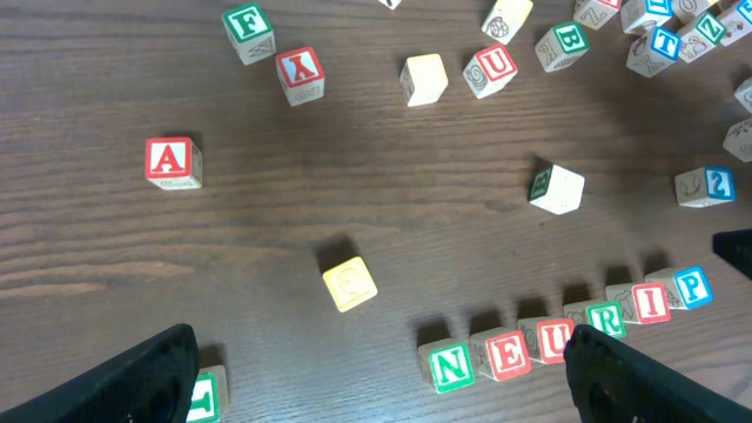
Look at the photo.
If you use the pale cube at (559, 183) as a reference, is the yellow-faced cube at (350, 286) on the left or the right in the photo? left
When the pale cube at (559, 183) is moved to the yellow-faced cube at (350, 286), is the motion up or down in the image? down
